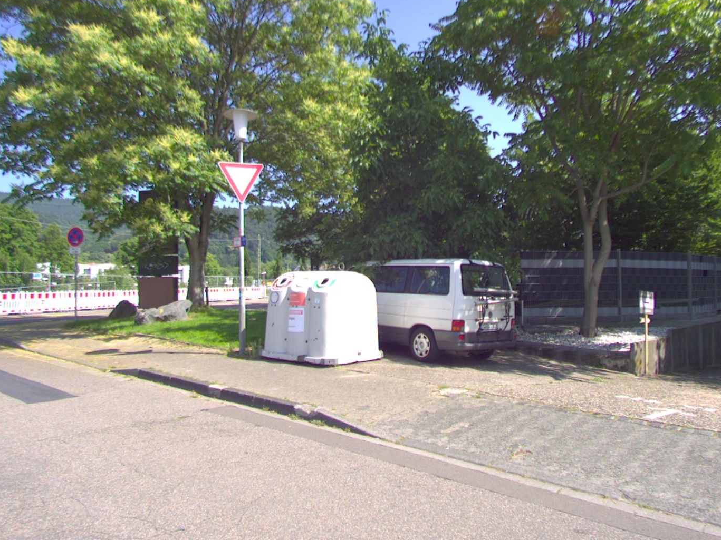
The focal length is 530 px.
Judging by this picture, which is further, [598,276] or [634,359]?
[598,276]

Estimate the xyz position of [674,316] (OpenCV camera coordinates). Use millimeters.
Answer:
(8340, 1202, 13825)

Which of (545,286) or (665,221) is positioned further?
(665,221)

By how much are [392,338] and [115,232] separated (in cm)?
853

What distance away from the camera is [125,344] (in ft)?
40.6

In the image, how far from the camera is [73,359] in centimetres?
1081

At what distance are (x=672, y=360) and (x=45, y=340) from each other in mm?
15160

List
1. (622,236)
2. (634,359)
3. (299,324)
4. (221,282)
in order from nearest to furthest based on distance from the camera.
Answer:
(299,324), (634,359), (622,236), (221,282)

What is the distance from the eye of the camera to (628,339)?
11.5m

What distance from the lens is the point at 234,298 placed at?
4420 centimetres

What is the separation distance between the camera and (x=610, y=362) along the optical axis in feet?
34.8

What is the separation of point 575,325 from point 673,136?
487 centimetres

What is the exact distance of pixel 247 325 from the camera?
547 inches

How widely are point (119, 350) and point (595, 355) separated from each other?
1012cm

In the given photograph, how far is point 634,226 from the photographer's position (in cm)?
1817

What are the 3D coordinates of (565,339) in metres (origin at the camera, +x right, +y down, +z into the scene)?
(4.68, 1.53, 11.92)

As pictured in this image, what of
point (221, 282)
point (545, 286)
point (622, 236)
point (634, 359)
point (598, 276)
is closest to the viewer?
point (634, 359)

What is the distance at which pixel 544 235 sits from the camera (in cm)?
1998

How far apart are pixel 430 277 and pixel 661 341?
18.5ft

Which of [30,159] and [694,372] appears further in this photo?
[30,159]

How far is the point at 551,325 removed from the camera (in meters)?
13.1

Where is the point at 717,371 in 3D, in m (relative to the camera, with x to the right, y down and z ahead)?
(8.79, 2.43, 12.80)

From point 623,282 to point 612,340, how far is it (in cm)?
240
